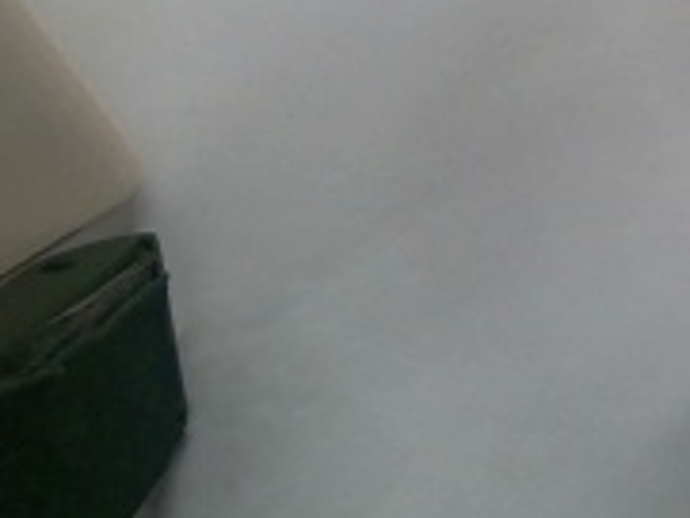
Query: camera to the spot at <615, 260> distance pls
Answer in m.
Result: about 0.097m
Query: What's the z-distance of the spot at <577, 333> from the camera? Answer in m.
Result: about 0.094m
Query: What's the spatial distance between the spot at <527, 36> and the spot at <478, 55>? Answer in m.
Result: about 0.008m
Query: Give the 3D distance separating the spot at <322, 344> and the spot at <577, 333>. Answer in m.
Result: about 0.030m
